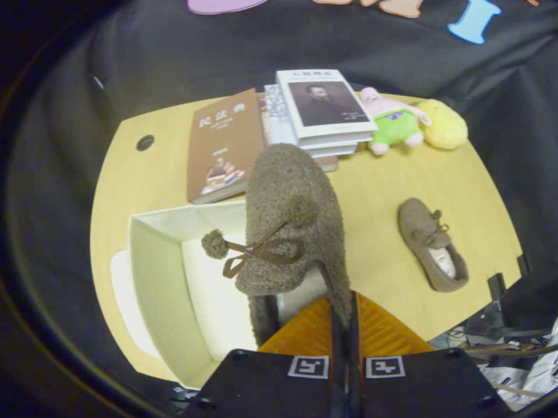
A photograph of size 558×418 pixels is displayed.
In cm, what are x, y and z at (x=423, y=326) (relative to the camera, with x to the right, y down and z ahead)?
(26.0, 27.3, 32.1)

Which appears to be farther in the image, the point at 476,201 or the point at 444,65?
the point at 444,65

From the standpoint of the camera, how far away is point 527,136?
492mm

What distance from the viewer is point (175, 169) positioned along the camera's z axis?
0.500m

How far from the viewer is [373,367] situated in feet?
0.180

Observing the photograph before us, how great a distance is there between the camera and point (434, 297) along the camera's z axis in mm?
346

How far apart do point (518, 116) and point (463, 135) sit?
0.603 m

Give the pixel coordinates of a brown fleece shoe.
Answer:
(292, 220)

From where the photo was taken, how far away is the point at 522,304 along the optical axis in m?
0.621

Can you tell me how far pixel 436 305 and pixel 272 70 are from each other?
937mm

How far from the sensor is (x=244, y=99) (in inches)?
19.26

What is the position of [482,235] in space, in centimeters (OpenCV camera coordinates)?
(49.8, 8.2, 39.6)

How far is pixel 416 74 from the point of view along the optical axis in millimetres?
599

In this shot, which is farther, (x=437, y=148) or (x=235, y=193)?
(x=437, y=148)

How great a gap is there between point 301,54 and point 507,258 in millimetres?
981

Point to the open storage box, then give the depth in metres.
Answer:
(164,276), 0.322 metres

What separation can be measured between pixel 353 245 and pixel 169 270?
0.346m

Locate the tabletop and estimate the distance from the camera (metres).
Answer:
(378, 187), 0.472 metres

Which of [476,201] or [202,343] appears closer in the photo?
[202,343]

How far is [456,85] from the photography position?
23.20 inches
